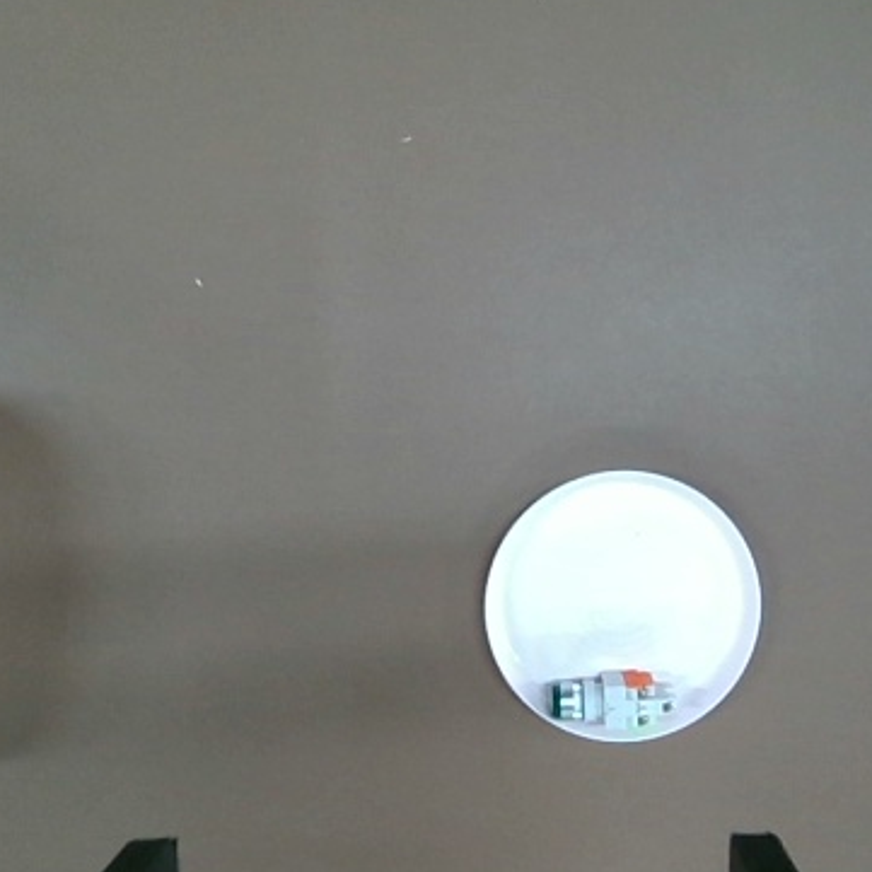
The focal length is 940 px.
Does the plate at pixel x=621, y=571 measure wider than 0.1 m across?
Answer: yes
